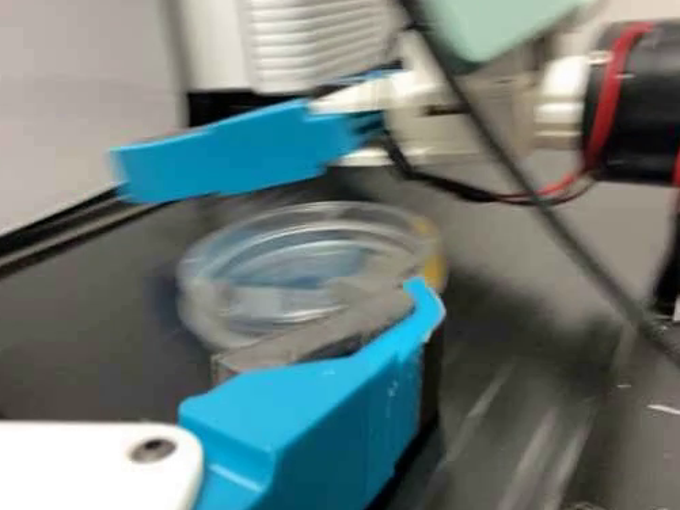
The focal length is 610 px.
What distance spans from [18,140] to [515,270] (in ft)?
0.957

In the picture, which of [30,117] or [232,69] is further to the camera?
[232,69]

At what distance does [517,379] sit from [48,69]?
0.326m

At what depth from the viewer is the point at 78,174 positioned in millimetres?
398

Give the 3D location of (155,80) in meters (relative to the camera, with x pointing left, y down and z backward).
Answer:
(0.132, -0.125, -0.437)

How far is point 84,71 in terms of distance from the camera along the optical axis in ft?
1.278

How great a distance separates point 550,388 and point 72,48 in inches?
13.48

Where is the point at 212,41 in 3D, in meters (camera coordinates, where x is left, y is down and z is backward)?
(0.098, -0.165, -0.468)

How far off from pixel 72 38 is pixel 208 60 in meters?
0.117

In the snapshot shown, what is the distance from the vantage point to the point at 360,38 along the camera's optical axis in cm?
51.1

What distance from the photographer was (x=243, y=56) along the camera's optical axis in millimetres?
468

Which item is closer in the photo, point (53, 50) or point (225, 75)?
point (53, 50)

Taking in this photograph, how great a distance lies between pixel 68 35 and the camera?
1.236ft

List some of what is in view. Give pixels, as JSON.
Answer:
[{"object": "dish", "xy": [292, 263]}]

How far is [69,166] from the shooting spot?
15.43 inches

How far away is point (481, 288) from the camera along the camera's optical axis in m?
0.255

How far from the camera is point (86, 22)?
385 mm
